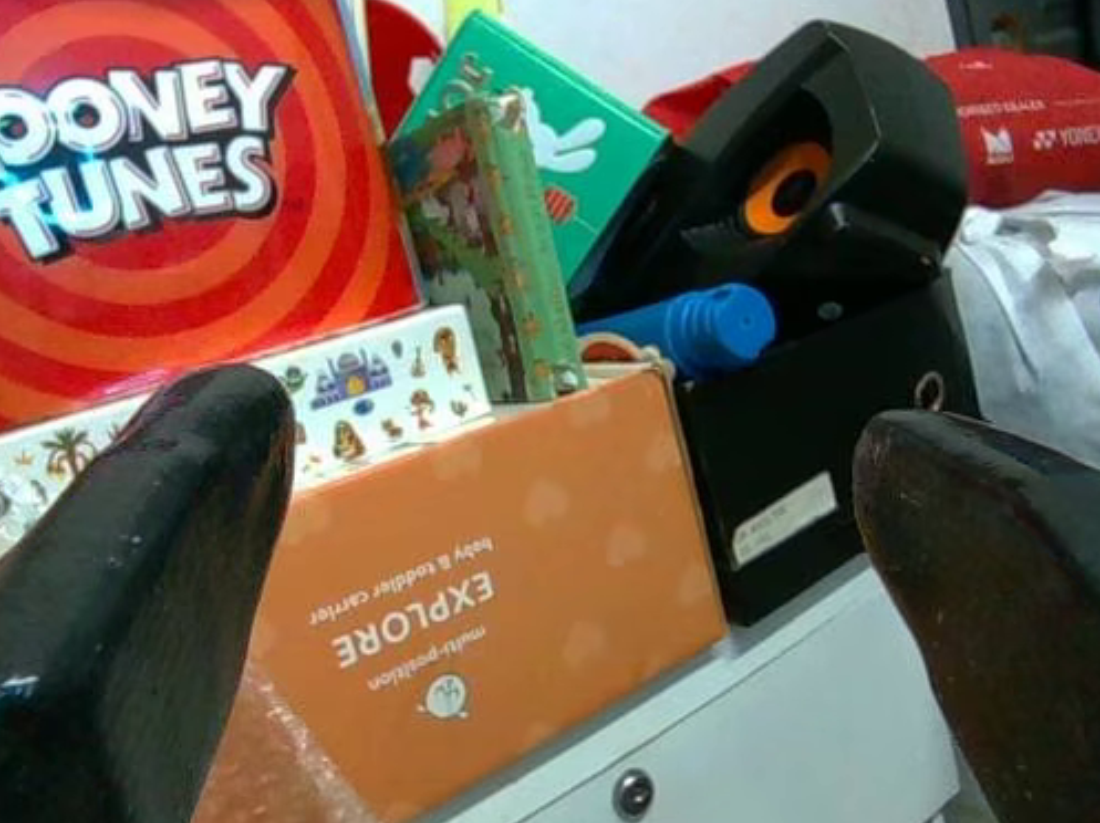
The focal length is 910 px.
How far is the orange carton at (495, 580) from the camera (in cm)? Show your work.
True size ~ 19.5 cm
Endpoints: (285, 696), (689, 475)
Apparent size = sqrt((689 - 285)**2 + (696 - 475)**2) = 460 px
Distance from the camera = focal length * true size / apparent size = 910 * 19.5 / 460 = 38.6 cm
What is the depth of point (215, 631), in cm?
7.9
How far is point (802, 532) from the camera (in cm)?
44.5
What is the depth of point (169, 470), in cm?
7.1
